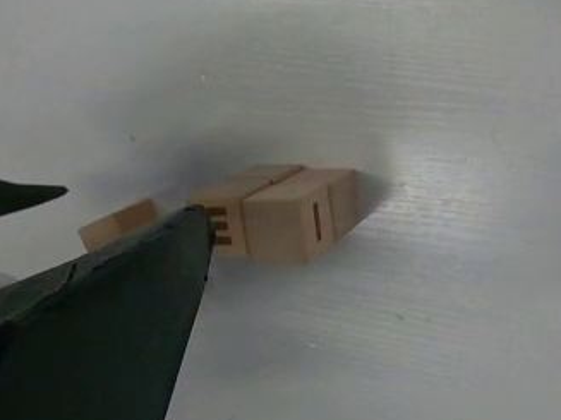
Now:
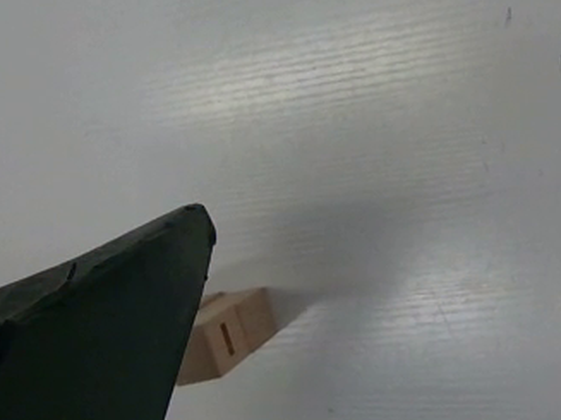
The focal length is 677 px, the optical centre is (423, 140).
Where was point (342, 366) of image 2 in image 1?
[426, 274]
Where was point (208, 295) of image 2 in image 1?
[286, 166]
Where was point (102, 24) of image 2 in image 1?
out of view
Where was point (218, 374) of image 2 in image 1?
[307, 260]
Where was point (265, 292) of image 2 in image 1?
[354, 175]
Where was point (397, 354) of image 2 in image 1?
[494, 274]
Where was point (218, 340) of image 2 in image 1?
[310, 220]
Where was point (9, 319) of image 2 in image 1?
on the gripper
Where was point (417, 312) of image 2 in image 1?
[531, 235]
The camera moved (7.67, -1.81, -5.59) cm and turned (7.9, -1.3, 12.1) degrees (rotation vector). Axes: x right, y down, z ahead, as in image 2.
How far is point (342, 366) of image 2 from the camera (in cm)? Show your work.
In image 1: (426, 274)
Lens distortion: small
Corrected for the turn = (426, 274) rotated by (-7.9, 1.3, -12.1) degrees = (481, 368)
Disparity in x = 481 - 342 = 139 px
Pixels from centre = 481 - 423 = 58 px
Depth = (focal length × move right - pixels from centre × move ahead) / disparity = (677 × 7.67 - 58 × (-5.59)) / 139 = (5192.59 - (-324.22)) / 139 = 5516.81 / 139 = 39.7 cm
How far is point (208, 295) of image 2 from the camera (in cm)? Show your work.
In image 1: (286, 166)
Lens distortion: small
Corrected for the turn = (286, 166) rotated by (-7.9, 1.3, -12.1) degrees = (318, 287)
Disparity in x = 318 - 208 = 110 px
Pixels from centre = 318 - 423 = -105 px
Depth = (focal length × move right - pixels from centre × move ahead) / disparity = (677 × 7.67 - (-105) × (-5.59)) / 110 = (5192.59 - 586.95) / 110 = 4605.64 / 110 = 41.9 cm
